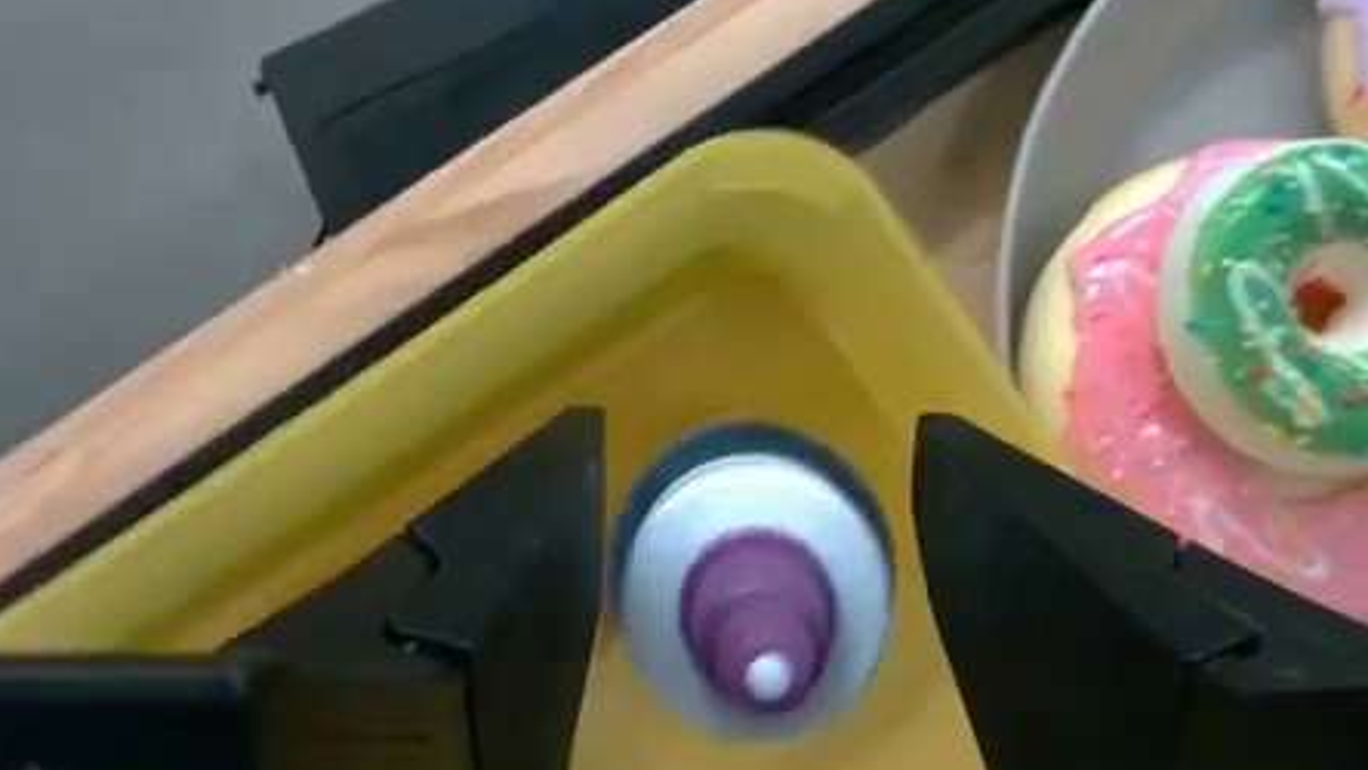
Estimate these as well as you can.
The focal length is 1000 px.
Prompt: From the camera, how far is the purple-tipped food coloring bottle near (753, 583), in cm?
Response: Looks like 9.0 cm.

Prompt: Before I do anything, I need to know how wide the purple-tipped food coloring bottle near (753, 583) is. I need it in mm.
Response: I'd say 28 mm.

